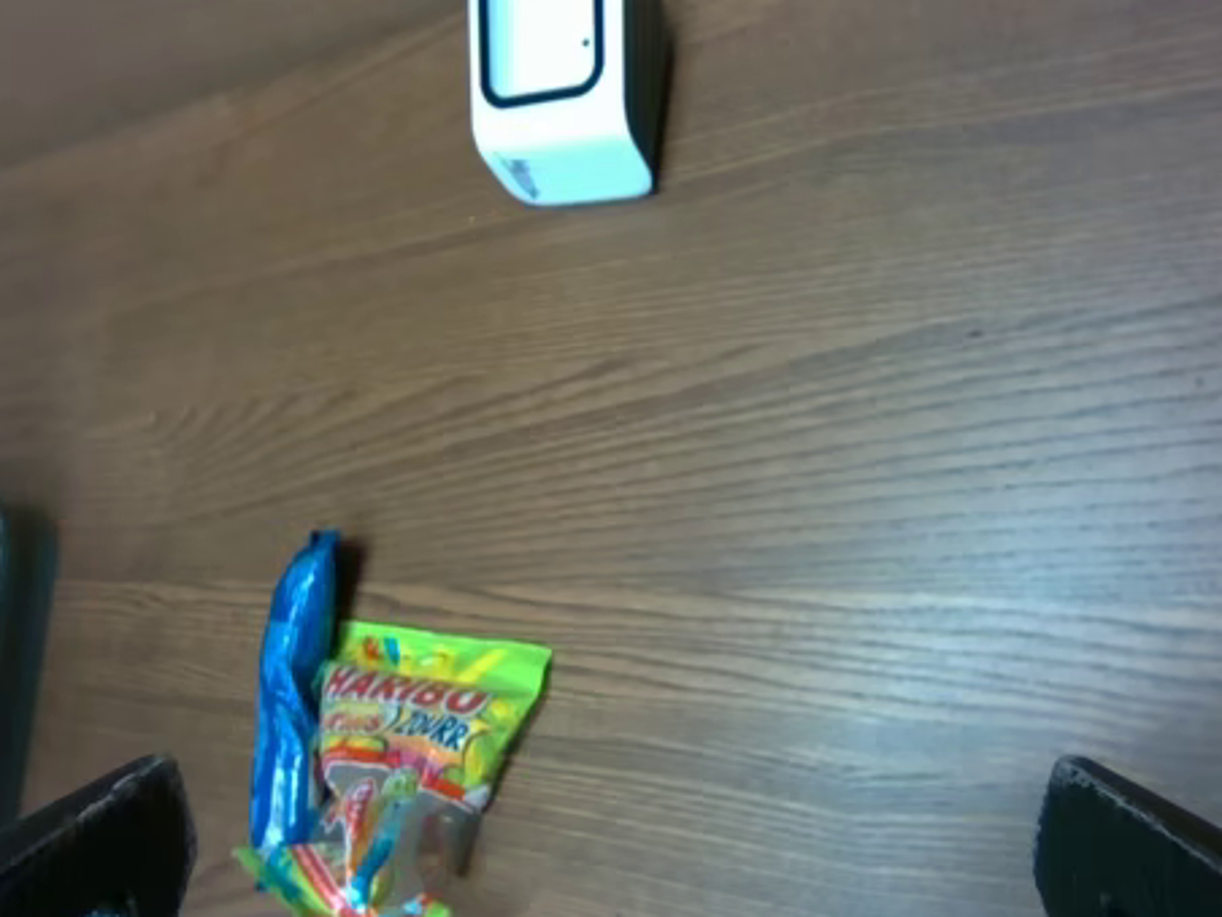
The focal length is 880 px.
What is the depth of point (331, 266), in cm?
57.7
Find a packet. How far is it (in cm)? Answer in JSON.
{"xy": [428, 693], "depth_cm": 43.8}
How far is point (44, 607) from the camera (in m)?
0.64
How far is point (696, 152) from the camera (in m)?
0.47
